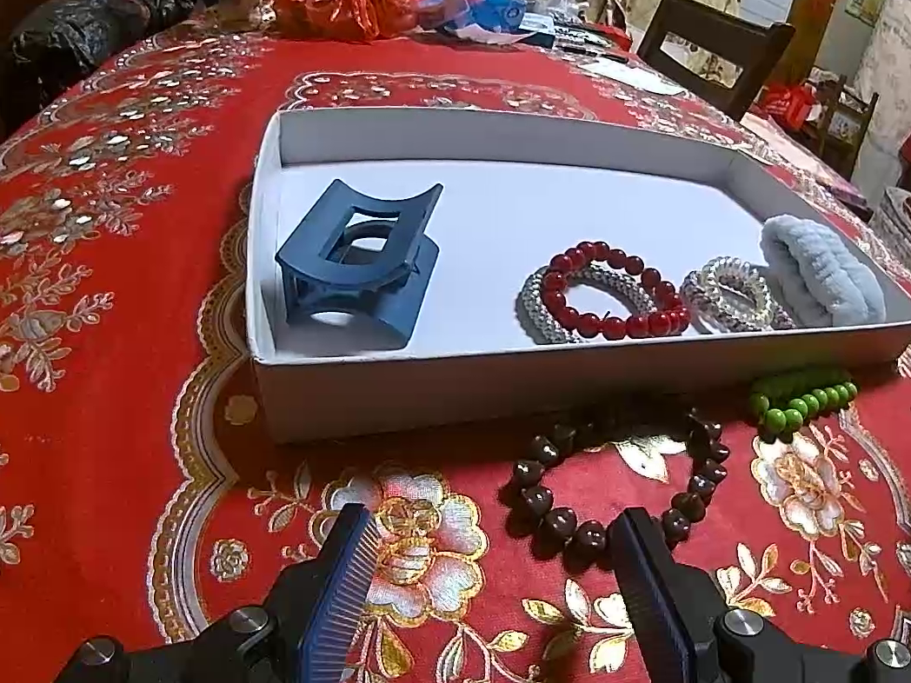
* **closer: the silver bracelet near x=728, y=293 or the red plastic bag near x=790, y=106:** silver bracelet
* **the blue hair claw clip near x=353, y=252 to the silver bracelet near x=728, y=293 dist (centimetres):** 17
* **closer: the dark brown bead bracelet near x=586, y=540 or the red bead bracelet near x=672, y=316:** dark brown bead bracelet
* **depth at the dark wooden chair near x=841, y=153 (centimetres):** 260
